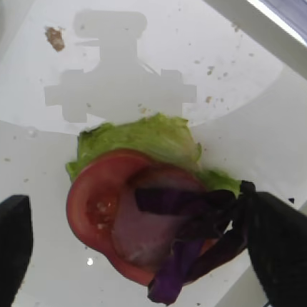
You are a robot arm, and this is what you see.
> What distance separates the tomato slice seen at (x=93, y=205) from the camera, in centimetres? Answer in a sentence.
From where the picture was taken, the tomato slice seen at (x=93, y=205) is about 19.3 cm away.
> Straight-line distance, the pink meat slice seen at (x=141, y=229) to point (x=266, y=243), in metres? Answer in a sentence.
The 3D distance between the pink meat slice seen at (x=141, y=229) and point (x=266, y=243) comes to 0.088 m.
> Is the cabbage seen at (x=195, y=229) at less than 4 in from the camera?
no
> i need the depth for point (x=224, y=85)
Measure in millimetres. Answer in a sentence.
The depth of point (x=224, y=85) is 204 mm.
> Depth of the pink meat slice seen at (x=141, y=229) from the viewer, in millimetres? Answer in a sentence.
The camera sees the pink meat slice seen at (x=141, y=229) at a depth of 187 mm.
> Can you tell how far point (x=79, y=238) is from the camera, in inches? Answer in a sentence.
The distance from the camera to point (x=79, y=238) is 7.9 in.
